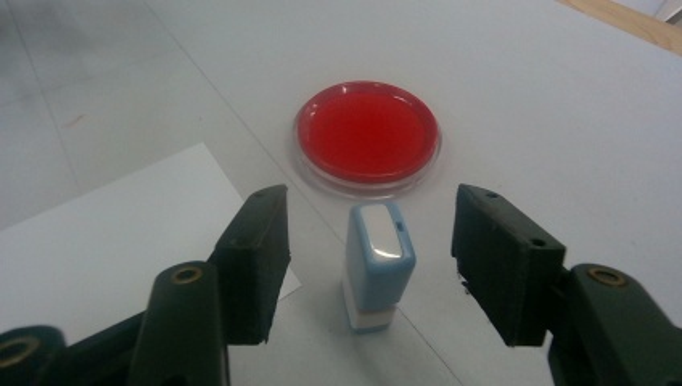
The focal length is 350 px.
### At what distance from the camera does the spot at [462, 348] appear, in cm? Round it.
roughly 14 centimeters

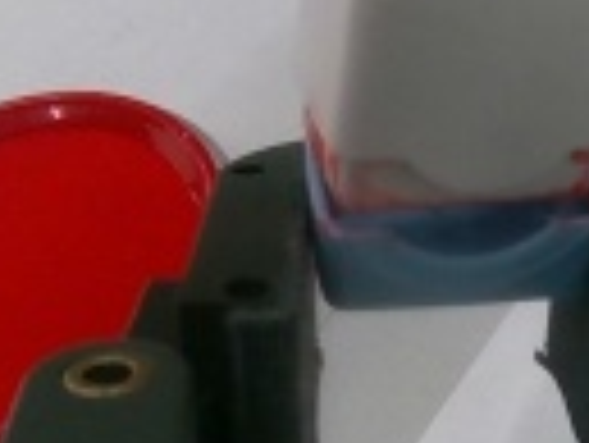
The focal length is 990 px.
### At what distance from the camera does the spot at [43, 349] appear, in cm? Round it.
roughly 16 centimeters

